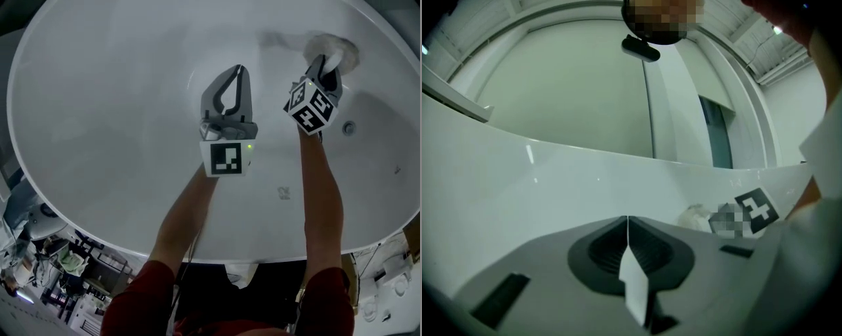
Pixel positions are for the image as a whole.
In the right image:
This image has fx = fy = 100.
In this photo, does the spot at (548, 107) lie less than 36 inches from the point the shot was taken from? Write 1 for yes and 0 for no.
1
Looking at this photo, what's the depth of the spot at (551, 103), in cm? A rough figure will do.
about 38 centimeters
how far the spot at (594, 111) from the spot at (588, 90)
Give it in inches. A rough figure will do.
about 5 inches
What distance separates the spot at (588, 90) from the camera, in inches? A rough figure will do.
about 17 inches
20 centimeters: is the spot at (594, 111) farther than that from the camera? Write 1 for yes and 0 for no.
1
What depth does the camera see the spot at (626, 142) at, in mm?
about 477 millimeters
